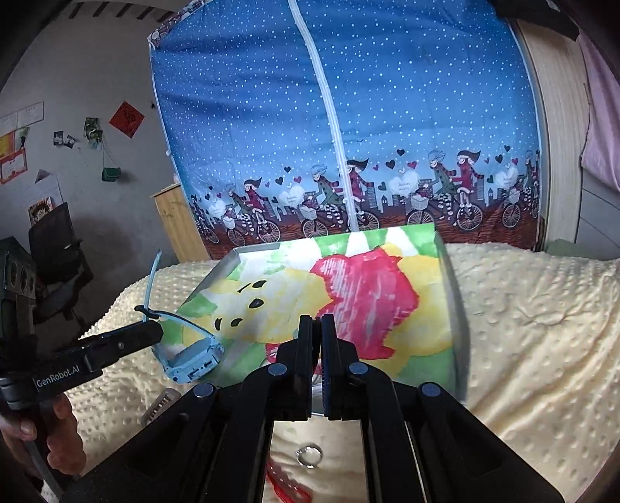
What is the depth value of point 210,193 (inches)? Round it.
37 in
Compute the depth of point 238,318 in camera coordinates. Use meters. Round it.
0.31 m
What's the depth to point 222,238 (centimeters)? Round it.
105 cm
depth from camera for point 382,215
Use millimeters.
746 mm
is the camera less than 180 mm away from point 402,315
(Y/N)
N
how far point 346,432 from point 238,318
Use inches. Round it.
8 in
